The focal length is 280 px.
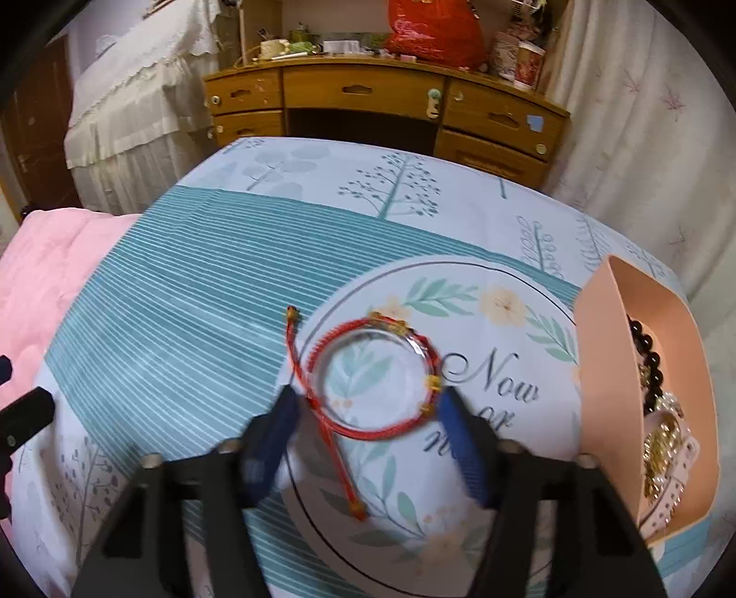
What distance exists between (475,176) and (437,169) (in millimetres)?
42

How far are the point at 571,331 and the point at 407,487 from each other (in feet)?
0.469

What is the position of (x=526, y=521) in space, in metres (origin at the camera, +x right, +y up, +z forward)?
(0.036, -0.047, 0.044)

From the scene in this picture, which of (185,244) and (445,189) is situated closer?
(185,244)

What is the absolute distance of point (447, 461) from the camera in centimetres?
11.1

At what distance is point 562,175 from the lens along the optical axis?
54.7 centimetres

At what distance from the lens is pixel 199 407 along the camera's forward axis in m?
0.118

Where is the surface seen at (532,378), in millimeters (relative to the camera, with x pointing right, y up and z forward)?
(91, -34, 134)

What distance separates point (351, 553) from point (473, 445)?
0.072 m

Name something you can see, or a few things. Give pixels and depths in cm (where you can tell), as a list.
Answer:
- wooden desk (381, 106): 63.4 cm
- red bag (432, 27)
- black bead bracelet (649, 349)
- round white floral mat (501, 322): 15.4 cm
- red cord bracelet (372, 373)
- peach box (603, 368): 11.3 cm

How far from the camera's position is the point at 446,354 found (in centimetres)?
14.1

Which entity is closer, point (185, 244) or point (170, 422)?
point (170, 422)

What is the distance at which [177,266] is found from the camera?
0.169 m

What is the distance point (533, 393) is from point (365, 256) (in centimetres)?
13.0

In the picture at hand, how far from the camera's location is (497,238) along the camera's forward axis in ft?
0.644

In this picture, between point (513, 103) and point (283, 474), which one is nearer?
point (283, 474)

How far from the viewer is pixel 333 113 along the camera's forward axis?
69.4 centimetres

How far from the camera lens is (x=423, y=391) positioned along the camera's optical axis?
0.130 metres
